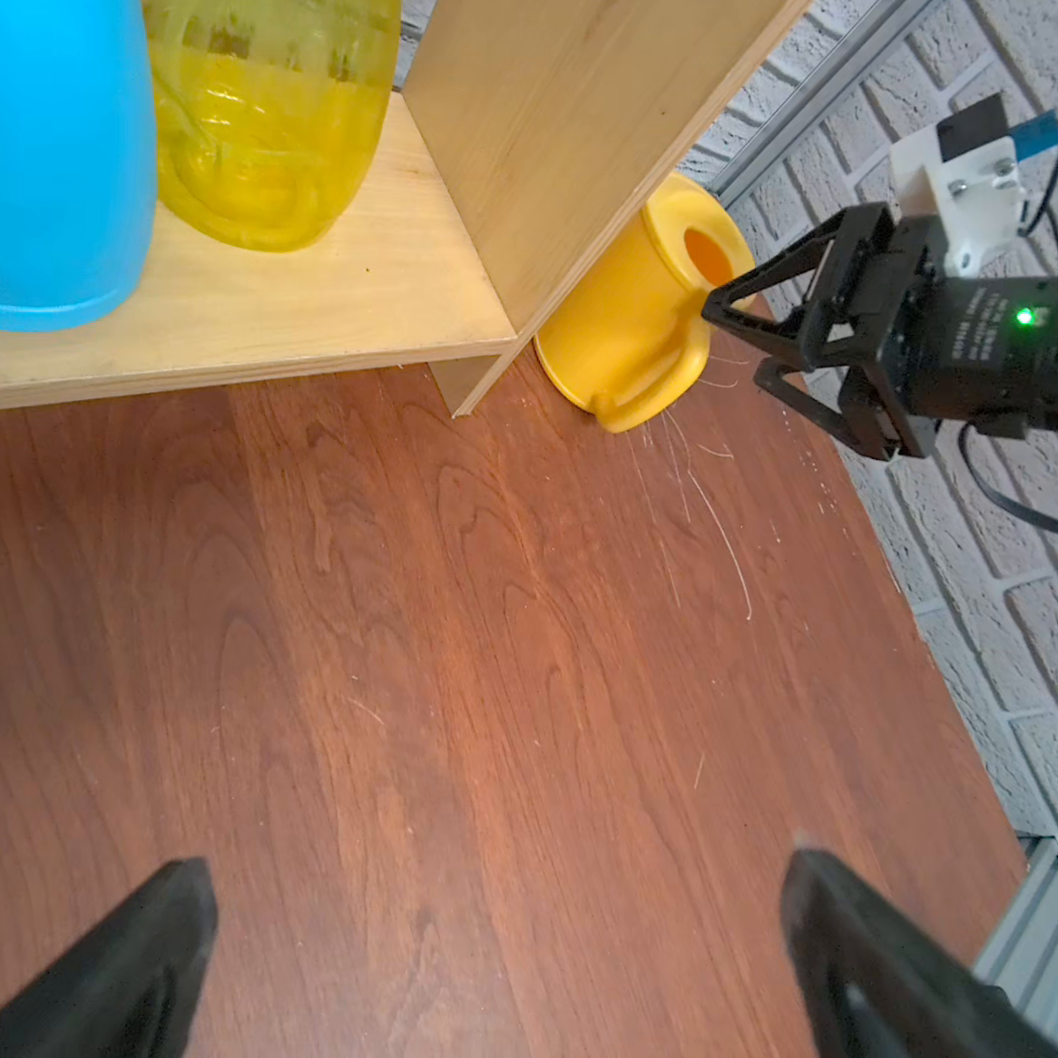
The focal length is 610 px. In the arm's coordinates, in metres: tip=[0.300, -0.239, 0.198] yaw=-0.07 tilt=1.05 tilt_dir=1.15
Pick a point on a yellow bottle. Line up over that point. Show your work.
Yellow bottle: at (272, 46)
Going straight down, the gripper lands at: (253, 878)
Offset right in the picture ≈ -0.064 m, after correcting for the viewing angle (in raw pixels, the point is right of the landing spot)
Offset up in the picture ≈ 0.212 m
Picture right, in the arm's axes = (cos(yaw), sin(yaw)) = (cos(-0.07), sin(-0.07)) = (0.998, -0.070)
Picture up, in the arm's axes = (-sin(yaw), cos(yaw)) = (0.070, 0.998)
Move = offset right · picture right + offset up · picture up = -0.064 · (0.998, -0.070) + 0.212 · (0.070, 0.998) = (-0.049, 0.216) m
New position = tip + move = (0.300, -0.239) + (-0.049, 0.216) = (0.251, -0.023) m
Length of the move = √((-0.049)² + 0.216²) = 0.221 m
Lined up already (within 0.02 m)? 0.221 ≥ 0.02, so no
